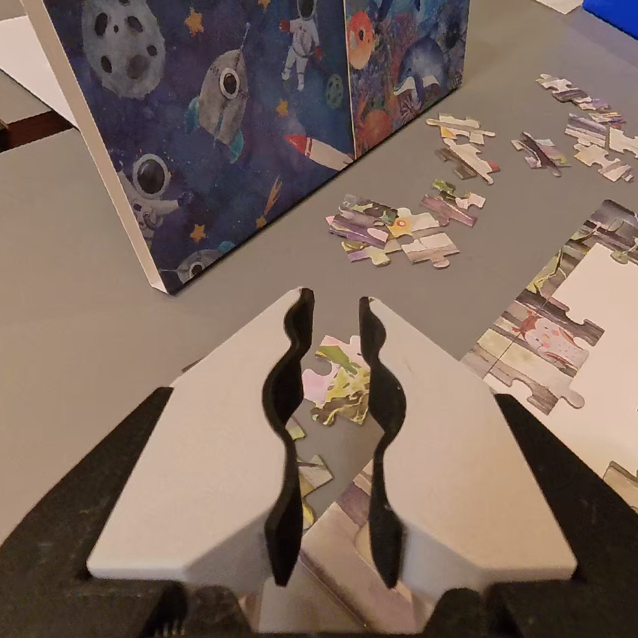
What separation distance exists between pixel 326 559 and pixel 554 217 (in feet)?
0.81

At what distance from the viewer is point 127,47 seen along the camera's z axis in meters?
0.17

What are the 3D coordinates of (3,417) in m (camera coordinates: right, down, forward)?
(-0.113, 0.036, 0.178)

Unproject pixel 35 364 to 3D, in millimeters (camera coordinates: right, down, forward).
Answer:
(-109, 19, 192)

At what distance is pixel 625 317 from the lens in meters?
0.25

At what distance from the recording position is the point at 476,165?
321 mm

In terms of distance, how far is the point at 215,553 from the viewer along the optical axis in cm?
6.5

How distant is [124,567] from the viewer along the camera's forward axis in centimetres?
6.4

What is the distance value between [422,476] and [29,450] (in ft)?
0.50

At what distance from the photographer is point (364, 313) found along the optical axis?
5.30 inches

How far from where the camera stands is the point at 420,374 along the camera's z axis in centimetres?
9.8

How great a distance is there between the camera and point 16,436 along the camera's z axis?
6.85 inches

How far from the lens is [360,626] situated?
5.78 inches

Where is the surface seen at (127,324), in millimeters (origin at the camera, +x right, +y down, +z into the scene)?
(-80, 4, 209)
